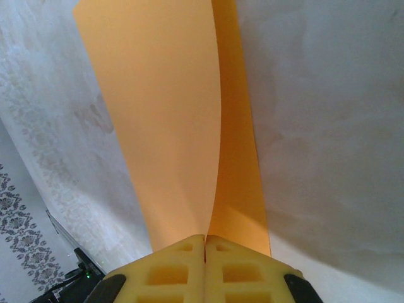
The approach-axis offset between the TCP and the sheet at pixel (164, 114) is 38 mm.
To reach the sheet at pixel (164, 114), the hand has to go left.
Going by the hand-eye camera, the hand must shift toward the sheet at pixel (164, 114) up.
